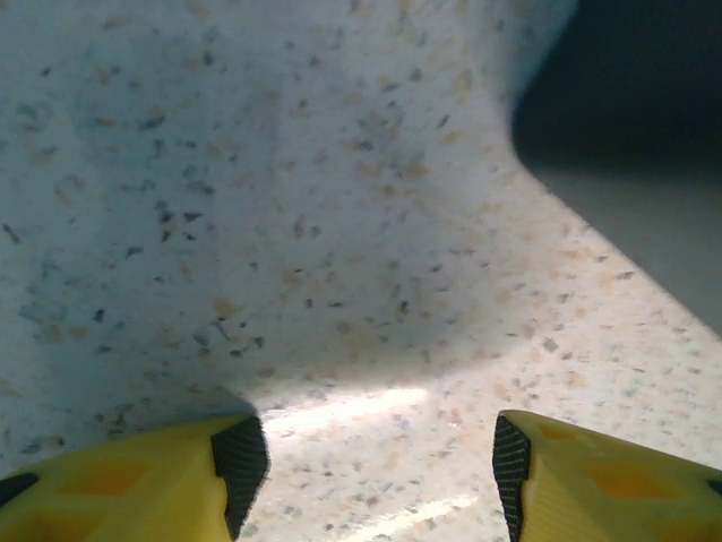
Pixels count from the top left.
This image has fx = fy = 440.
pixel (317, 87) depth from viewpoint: 0.075 metres.
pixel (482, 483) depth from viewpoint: 0.118 metres.
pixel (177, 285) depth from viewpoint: 0.076 metres.
